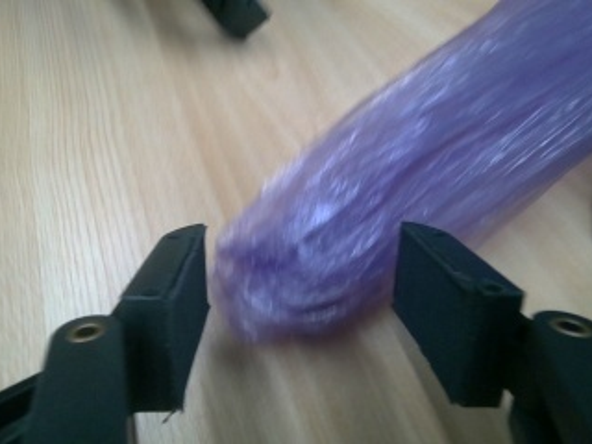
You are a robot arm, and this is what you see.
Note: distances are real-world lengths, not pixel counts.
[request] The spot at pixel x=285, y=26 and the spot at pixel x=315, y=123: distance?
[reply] 6.9 cm.
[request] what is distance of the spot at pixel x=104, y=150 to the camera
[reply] 15.0 cm.
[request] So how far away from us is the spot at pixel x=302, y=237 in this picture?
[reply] 10.3 cm.
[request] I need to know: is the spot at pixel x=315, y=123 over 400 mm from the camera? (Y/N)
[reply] N.
